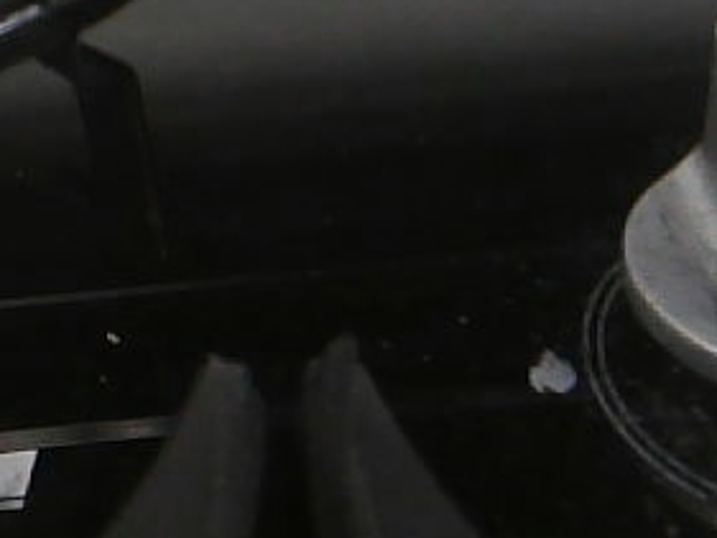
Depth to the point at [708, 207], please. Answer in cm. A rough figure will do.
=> The point at [708, 207] sits about 16 cm away.
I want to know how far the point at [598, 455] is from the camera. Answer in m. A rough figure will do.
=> Roughly 0.16 m.
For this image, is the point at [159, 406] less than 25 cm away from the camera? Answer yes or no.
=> Yes.
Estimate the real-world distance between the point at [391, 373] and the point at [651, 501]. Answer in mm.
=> Straight line: 37 mm.
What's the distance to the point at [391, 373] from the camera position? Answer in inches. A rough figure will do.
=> Roughly 7 in.
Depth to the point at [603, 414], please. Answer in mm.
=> It's about 163 mm away.
